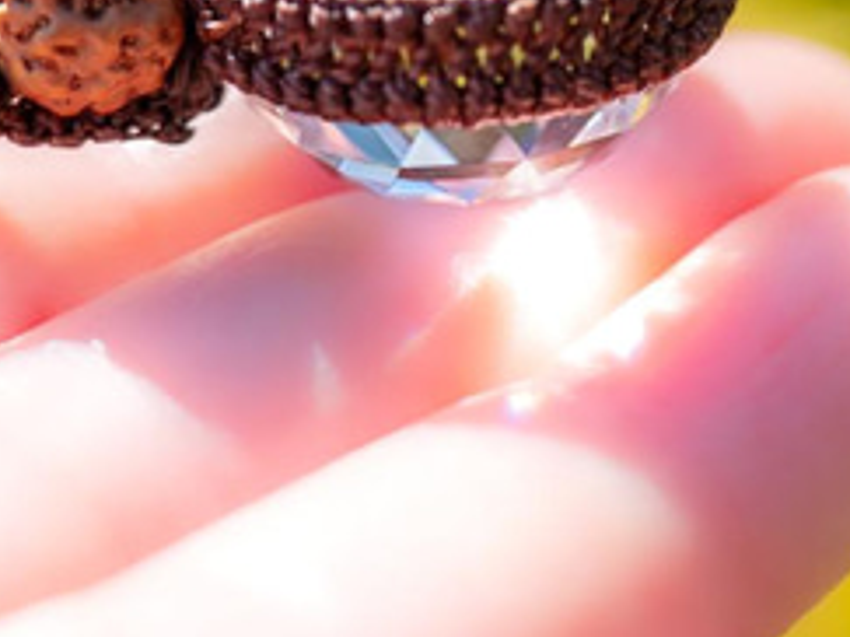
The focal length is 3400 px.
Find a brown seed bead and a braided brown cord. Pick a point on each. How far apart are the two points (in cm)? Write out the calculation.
Brown seed bead: pixel (82, 1), depth: about 14.1 cm
Braided brown cord: pixel (466, 29), depth: about 13.8 cm
Gap across the image: about 1.6 cm
Depth gap = 14.1 - 13.8 = 0.3 cm
Straight-line distance = sqrt(gap across the image^2 + depth gap^2) = sqrt(1.6^2 + 0.3^2) = 1.6 cm
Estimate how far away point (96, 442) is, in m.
0.136
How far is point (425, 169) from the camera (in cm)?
14.2
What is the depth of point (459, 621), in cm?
12.6
